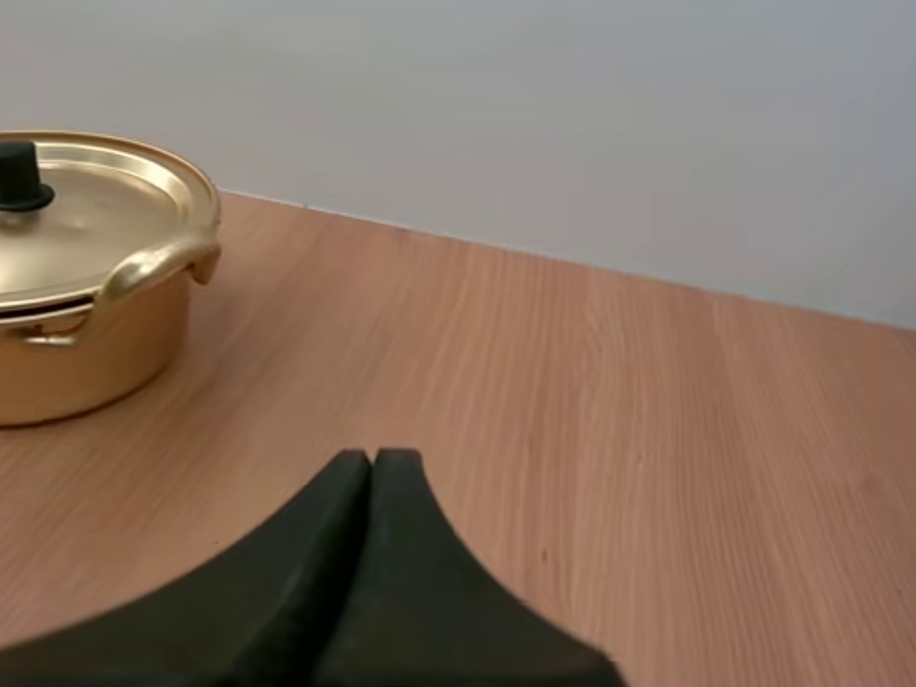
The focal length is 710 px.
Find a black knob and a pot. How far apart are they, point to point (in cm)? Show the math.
Black knob: at (6, 160), depth: about 29.3 cm
Pot: at (35, 259), depth: about 27.8 cm
Difference in the image plane: about 4.7 cm
Depth difference = 29.3 - 27.8 = 1.5 cm
Distance = sqrt(difference in the image plane^2 + depth difference^2) = sqrt(4.7^2 + 1.5^2) = 4.9 cm
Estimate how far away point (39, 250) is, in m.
0.28
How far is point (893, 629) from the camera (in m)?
0.27
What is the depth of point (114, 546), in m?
0.26
